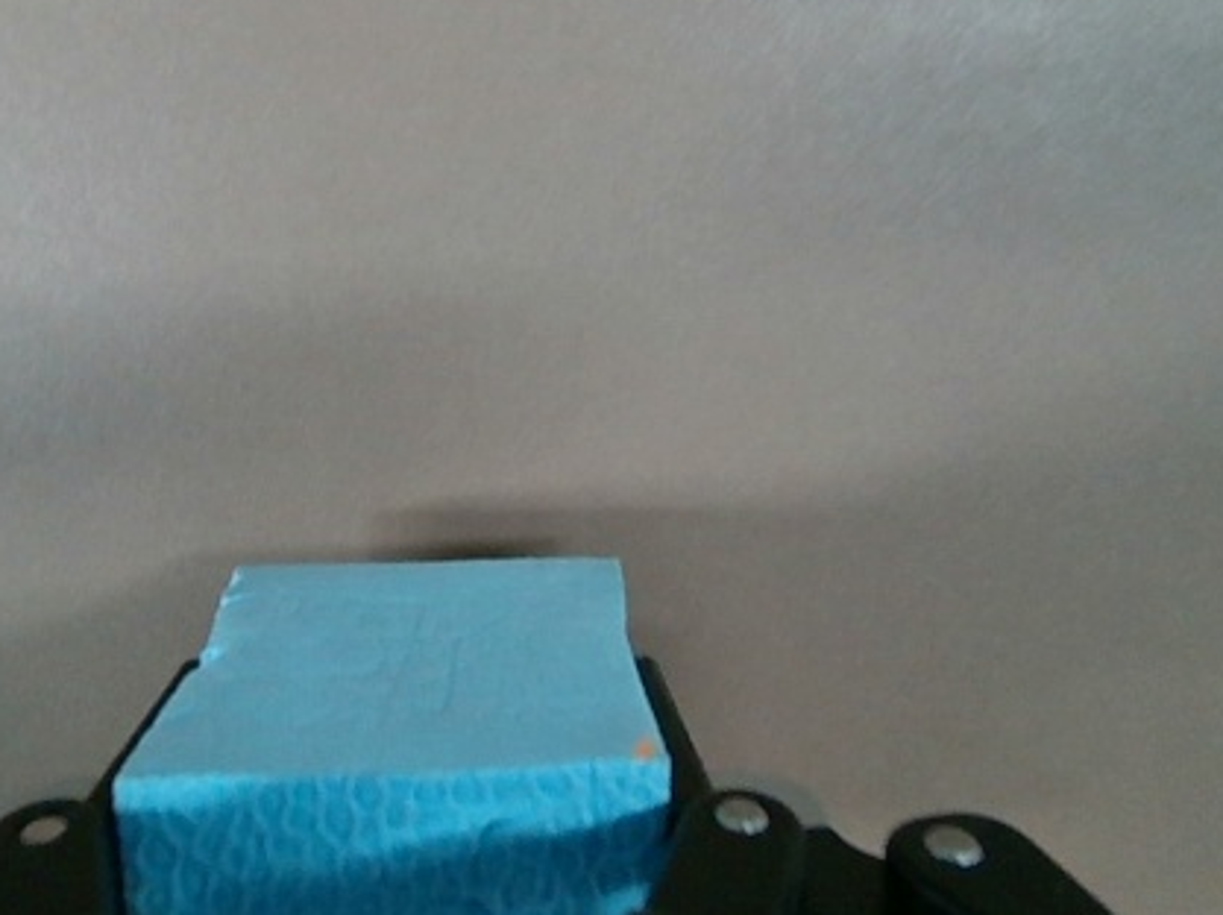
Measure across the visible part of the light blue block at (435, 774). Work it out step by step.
Physical span ≈ 5.6 cm
Opposite edges: (121, 774), (667, 774)
Span in the image = 667 − 121 = 546 px
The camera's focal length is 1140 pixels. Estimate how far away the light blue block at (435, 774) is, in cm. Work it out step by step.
Depth = focal length × physical span ÷ span in the image = 1140 × 5.6 ÷ 546 = 11.7 cm
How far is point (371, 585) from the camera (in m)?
0.17
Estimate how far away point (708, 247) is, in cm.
19.2
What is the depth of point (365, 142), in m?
0.19
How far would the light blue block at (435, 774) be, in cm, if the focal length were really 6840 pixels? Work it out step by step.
Depth = focal length × physical span ÷ span in the image = 6840 × 5.6 ÷ 546 = 70.2 cm
